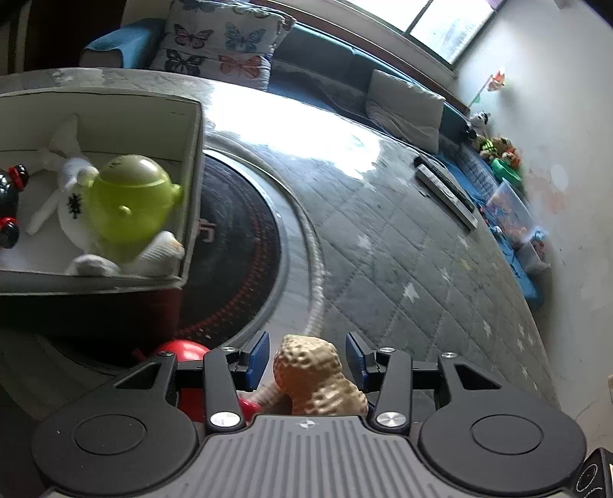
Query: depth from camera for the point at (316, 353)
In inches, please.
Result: ~5.6 inches
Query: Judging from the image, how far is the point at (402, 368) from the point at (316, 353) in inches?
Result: ~2.4 inches
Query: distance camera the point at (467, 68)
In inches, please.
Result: ~75.1 inches
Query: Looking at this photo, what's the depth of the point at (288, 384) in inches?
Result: ~5.5 inches
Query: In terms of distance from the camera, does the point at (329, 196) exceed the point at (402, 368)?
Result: Yes
